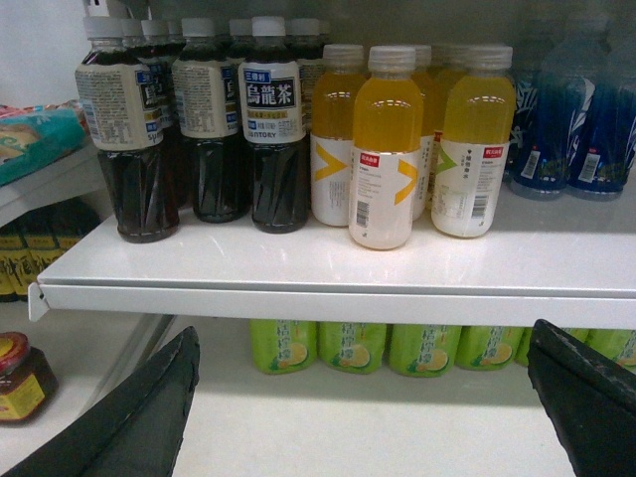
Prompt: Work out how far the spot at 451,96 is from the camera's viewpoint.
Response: 14.8 inches.

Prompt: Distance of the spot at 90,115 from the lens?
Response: 13.9 inches.

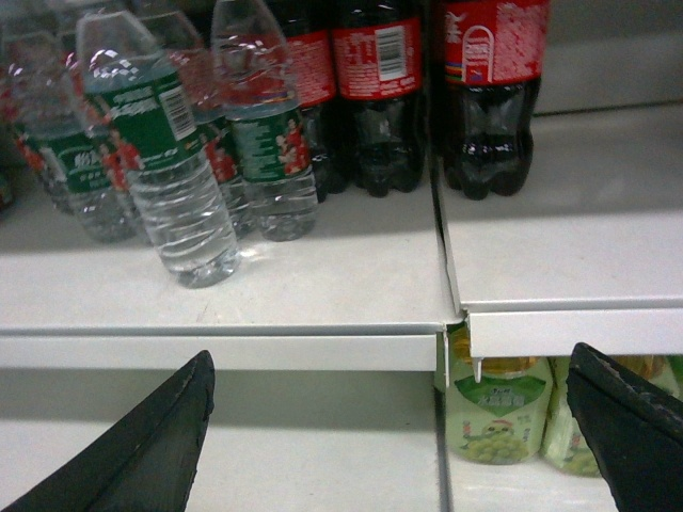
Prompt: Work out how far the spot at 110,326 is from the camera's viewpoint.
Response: 13.0 inches.

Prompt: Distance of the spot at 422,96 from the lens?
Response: 15.6 inches.

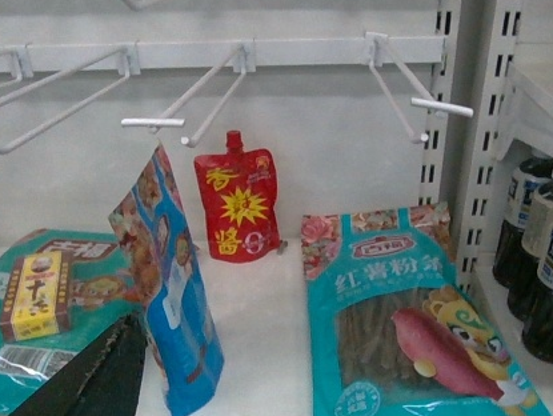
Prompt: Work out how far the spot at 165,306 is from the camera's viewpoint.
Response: 16.9 inches.

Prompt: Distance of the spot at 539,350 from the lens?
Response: 23.6 inches.

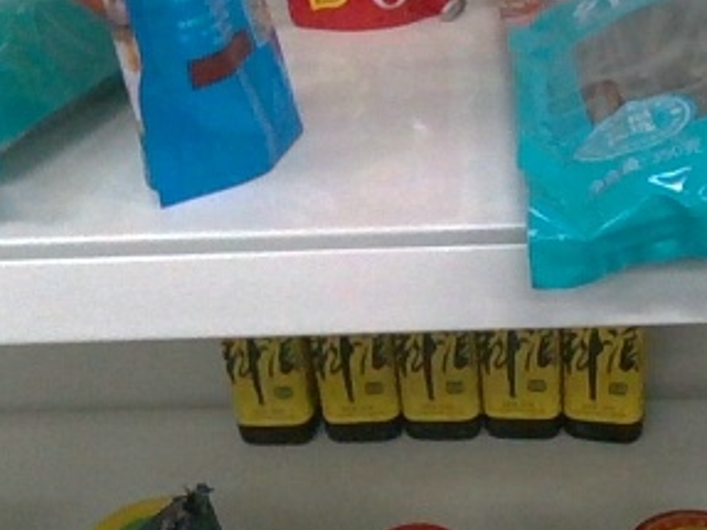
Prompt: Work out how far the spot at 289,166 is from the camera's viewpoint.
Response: 15.7 inches.

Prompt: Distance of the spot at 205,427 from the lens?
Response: 30.9 inches.

